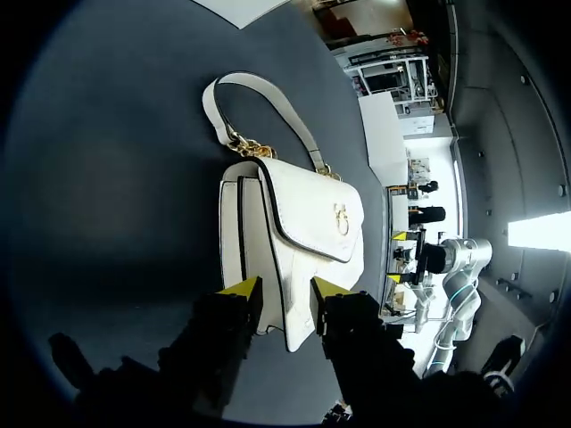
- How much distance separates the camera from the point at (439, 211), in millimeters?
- About 3161 millimeters.
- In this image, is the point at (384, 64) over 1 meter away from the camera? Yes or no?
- Yes
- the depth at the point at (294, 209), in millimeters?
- 124 millimeters or so.
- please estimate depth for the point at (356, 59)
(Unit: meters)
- Roughly 2.21 meters from the viewpoint.
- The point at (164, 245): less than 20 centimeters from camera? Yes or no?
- Yes
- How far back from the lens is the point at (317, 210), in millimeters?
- It's about 143 millimeters away.
